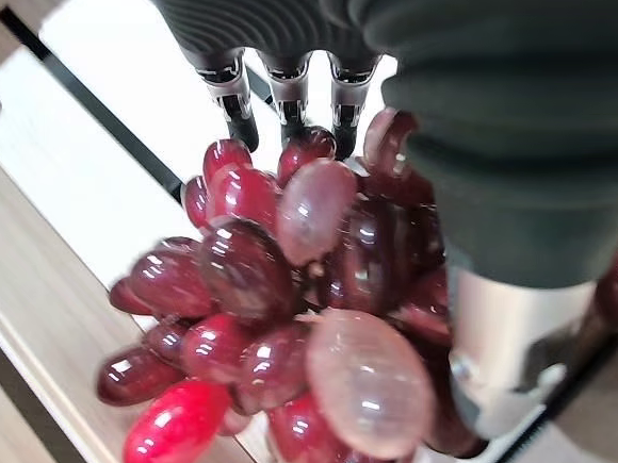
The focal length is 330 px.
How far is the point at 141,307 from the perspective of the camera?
0.123 meters

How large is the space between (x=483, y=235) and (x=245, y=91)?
4.56 inches

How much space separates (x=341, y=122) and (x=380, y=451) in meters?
0.130

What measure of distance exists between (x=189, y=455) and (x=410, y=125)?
0.122 meters

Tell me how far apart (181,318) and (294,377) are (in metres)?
0.049

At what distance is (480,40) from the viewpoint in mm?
43

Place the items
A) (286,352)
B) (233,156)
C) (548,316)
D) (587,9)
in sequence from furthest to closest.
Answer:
(233,156) > (286,352) > (548,316) > (587,9)

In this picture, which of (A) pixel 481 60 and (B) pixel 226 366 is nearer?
(A) pixel 481 60

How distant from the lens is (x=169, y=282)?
0.107 m

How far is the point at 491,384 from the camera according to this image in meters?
0.071

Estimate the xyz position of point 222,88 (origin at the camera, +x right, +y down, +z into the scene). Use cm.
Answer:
(-3.3, -5.5, 13.1)

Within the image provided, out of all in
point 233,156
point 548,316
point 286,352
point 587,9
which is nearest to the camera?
point 587,9

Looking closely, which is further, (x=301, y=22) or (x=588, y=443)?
(x=588, y=443)

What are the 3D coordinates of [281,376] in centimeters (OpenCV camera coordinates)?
(-0.7, 3.8, 8.5)

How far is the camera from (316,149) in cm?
15.1

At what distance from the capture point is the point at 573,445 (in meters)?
0.148

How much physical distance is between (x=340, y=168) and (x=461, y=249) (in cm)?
4.7

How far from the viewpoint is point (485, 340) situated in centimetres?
6.6

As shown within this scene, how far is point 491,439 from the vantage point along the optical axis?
8.4 centimetres

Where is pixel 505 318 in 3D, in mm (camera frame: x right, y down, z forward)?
(37, 17, 62)

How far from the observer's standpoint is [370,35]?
0.057m

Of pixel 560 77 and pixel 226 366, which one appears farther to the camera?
pixel 226 366

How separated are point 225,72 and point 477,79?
0.100m
